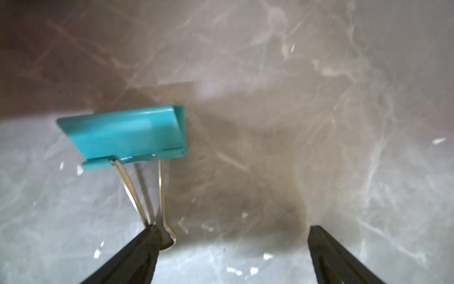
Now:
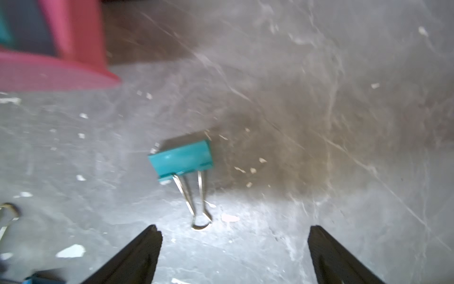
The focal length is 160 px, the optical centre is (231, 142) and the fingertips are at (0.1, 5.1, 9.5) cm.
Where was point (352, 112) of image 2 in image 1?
[402, 181]
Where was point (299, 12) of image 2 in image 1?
[330, 20]
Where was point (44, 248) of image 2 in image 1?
out of view
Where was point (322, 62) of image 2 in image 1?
[363, 106]
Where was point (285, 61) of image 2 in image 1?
[306, 107]
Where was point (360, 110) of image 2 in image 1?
[412, 178]
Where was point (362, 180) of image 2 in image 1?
[407, 271]
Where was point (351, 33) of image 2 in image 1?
[412, 58]
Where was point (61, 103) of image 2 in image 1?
out of view
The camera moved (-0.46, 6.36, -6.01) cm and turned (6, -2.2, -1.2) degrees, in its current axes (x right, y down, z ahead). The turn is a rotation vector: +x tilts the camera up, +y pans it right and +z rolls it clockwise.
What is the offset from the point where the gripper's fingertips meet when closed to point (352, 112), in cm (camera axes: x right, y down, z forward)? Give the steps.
In image 1: (402, 181)
Lens distortion: small
Without the rotation = (402, 181) rotated by (-6, 2.2, 1.2) degrees = (421, 205)
Disparity in y = 205 - 112 = 93 px
Pixels from centre = 205 - 142 = 63 px
Depth = (focal length * move down - pixels from centre * move ahead) / disparity = (160 * 6.36 - 63 * (-6.01)) / 93 = (1017.6 - (-378.63)) / 93 = 1396.23 / 93 = 15.0 cm
Right of the camera ~ 11.4 cm
Down from the camera ~ -2.7 cm
From the fingertips = (right, down, depth) - fingertips = (11.4, -2.7, 15.0) - (0.1, 5.1, 9.5) = (11.3, -7.8, 5.5) cm
Would the fingertips close on that exact spot? no
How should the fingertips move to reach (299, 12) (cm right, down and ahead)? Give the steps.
In image 1: (330, 20)
Lens distortion: small
Without the rotation = (330, 20) rotated by (-6, 2.2, 1.2) degrees = (334, 44)
Disparity in x = 334 - 299 = 35 px
Pixels from centre = 334 - 231 = 103 px
Depth = (focal length * move right - pixels from centre * move ahead) / disparity = (160 * (-0.46) - 103 * (-6.01)) / 35 = (-73.6 - (-619.03)) / 35 = 545.43 / 35 = 15.6 cm
Right of the camera ~ 6.6 cm
Down from the camera ~ -11.9 cm
From the fingertips = (right, down, depth) - fingertips = (6.6, -11.9, 15.6) - (0.1, 5.1, 9.5) = (6.5, -17.0, 6.1) cm
Would the fingertips close on that exact spot? no
